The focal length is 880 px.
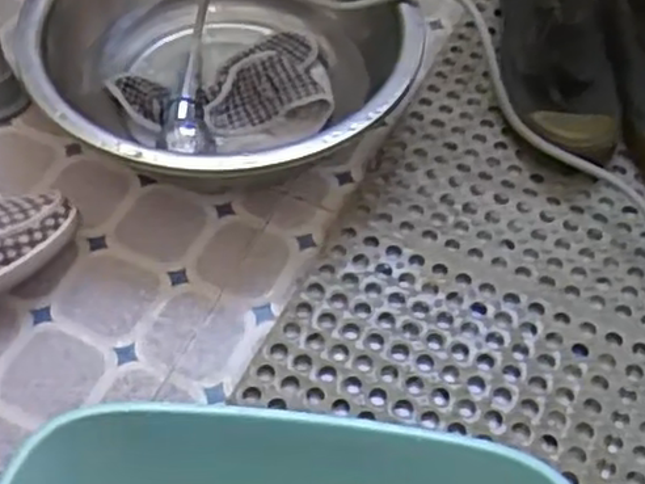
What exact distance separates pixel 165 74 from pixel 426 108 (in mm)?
240

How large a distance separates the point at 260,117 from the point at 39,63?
0.187 m

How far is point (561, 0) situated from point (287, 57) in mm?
248

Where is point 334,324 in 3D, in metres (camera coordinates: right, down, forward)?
(0.009, 0.062, 0.664)

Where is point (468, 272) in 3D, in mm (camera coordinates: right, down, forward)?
(115, 24, 697)

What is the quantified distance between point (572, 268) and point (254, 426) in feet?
1.088

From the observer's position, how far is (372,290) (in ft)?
2.243

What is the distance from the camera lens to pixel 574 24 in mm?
759

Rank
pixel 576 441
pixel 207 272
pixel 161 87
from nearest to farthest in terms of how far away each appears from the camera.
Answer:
pixel 576 441
pixel 207 272
pixel 161 87

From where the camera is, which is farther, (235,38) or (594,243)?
(235,38)

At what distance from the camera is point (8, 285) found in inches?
25.08

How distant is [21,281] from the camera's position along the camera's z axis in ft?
2.140

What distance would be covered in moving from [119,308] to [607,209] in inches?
16.08

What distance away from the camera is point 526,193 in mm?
747

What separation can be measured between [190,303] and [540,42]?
39.0 cm

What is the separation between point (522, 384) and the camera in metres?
0.642

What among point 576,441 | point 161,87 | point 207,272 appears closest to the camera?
point 576,441

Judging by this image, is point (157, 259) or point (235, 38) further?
point (235, 38)

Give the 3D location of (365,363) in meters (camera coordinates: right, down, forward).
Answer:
(0.031, 0.089, 0.647)

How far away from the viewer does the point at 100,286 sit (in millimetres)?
684

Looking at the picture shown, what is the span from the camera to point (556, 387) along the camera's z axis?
0.642m

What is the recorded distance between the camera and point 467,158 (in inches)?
30.40
